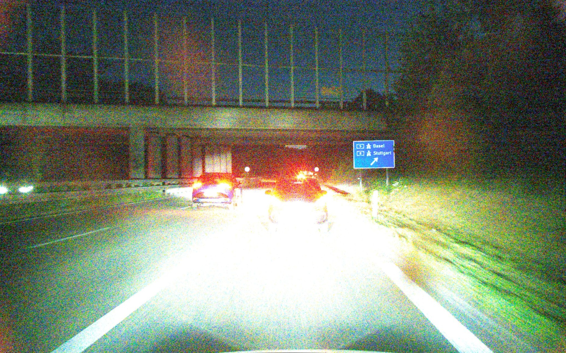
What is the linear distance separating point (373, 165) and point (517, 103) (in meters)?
14.0

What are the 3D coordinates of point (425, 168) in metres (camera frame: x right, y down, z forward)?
(8.24, -0.27, 28.43)

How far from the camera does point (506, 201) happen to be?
16033 mm

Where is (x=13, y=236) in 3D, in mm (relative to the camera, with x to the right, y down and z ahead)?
(-6533, 1422, 11326)

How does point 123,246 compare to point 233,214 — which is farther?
point 233,214

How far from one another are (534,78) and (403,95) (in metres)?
9.20

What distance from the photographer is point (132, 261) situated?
27.4 feet

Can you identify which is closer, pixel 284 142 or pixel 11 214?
pixel 11 214

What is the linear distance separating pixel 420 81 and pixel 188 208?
1421 centimetres

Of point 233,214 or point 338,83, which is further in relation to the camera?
point 338,83

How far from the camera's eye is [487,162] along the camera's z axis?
2046 cm

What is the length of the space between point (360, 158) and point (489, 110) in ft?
40.7

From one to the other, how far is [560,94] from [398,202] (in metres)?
9.13

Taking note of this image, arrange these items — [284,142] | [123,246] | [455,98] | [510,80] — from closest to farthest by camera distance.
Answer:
[123,246], [510,80], [455,98], [284,142]

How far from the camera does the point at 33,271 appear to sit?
7295 millimetres

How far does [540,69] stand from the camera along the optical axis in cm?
1980

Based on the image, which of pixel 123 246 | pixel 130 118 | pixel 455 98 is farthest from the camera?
pixel 130 118

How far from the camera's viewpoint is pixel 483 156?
2078 centimetres

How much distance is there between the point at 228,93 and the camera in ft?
115

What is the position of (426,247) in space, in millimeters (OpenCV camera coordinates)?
(2681, 1364, 9193)

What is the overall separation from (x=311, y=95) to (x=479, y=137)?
18.4 metres

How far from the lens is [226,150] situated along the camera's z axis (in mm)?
72525

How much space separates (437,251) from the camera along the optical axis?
882 centimetres
